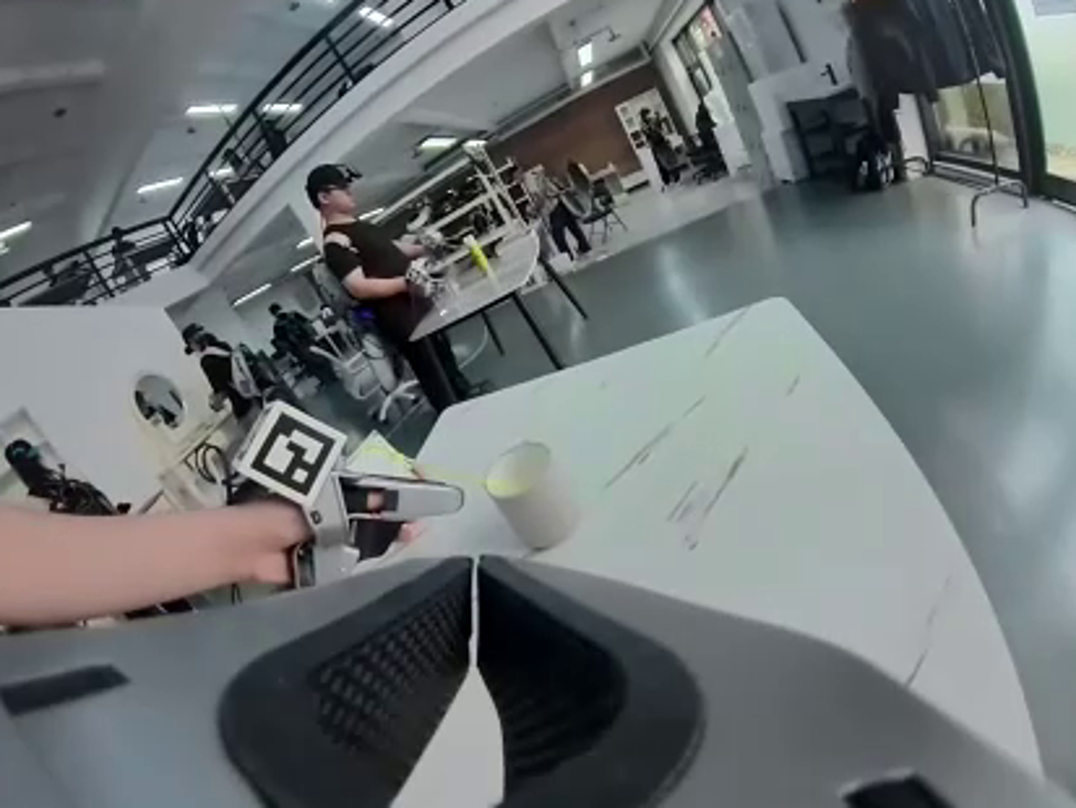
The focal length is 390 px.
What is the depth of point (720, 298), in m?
2.173
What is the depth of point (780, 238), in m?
2.371
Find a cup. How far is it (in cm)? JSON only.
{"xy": [524, 491], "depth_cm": 38.7}
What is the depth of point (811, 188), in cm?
272.3
